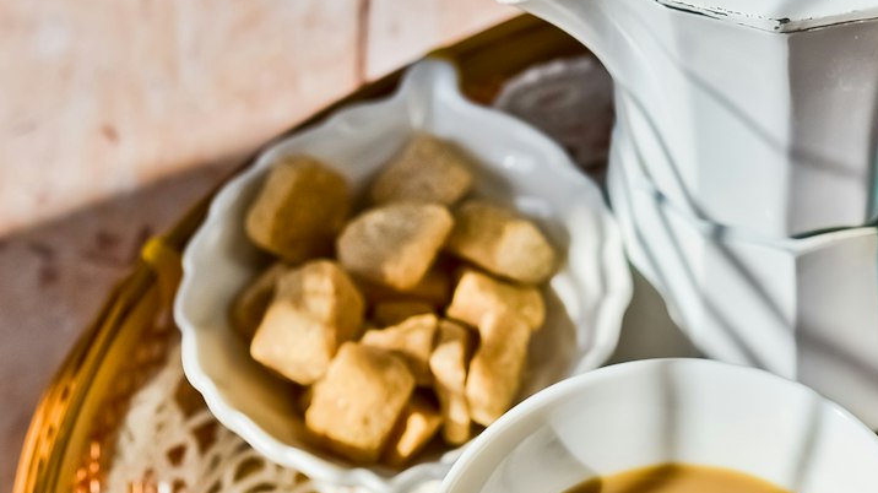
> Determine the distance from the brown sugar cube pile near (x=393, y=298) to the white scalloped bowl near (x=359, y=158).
approximately 34 mm
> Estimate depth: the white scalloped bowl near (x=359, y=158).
approximately 579 mm
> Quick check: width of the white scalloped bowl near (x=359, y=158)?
approximately 89 mm
